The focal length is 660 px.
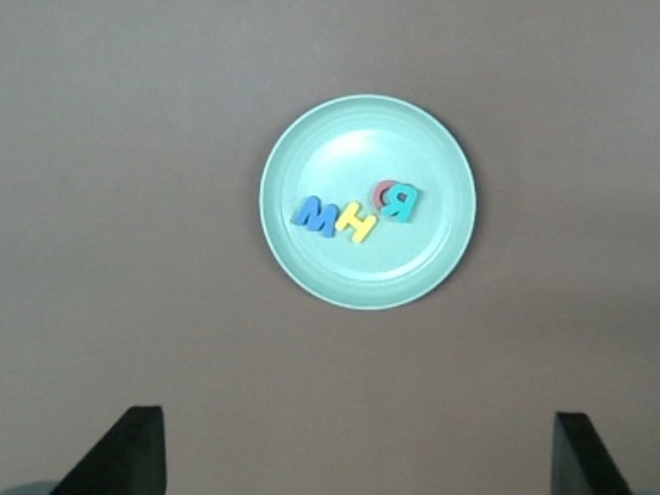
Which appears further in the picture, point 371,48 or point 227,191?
point 227,191

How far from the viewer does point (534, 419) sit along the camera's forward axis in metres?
0.643

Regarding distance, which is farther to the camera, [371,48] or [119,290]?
[119,290]

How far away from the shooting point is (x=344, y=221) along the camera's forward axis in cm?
63.0

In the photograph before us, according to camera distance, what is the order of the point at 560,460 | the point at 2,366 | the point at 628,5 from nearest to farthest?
1. the point at 560,460
2. the point at 628,5
3. the point at 2,366

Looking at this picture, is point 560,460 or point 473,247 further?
point 473,247

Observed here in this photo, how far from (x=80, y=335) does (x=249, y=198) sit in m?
0.225

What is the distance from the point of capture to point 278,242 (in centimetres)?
63.2

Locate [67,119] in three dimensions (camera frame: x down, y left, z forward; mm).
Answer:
(-125, 254, 662)

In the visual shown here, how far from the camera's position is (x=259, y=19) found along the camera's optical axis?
0.616m

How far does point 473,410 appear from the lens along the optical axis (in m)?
0.651

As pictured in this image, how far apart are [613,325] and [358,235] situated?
0.260 metres

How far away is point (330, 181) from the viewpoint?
627mm

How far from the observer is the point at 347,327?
25.82 inches

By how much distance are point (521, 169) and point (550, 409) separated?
0.237 m

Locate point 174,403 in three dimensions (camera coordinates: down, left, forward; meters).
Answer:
(0.156, 0.155, 0.698)

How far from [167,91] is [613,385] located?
0.516 m

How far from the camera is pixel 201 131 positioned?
64.3 cm

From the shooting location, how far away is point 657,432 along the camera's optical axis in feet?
2.056

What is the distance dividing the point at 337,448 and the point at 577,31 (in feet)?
1.531

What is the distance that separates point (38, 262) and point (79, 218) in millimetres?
63

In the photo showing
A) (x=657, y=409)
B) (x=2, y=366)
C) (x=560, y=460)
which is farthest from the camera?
(x=2, y=366)

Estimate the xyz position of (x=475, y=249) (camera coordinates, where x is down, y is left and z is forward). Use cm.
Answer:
(0.1, -13.9, 62.2)
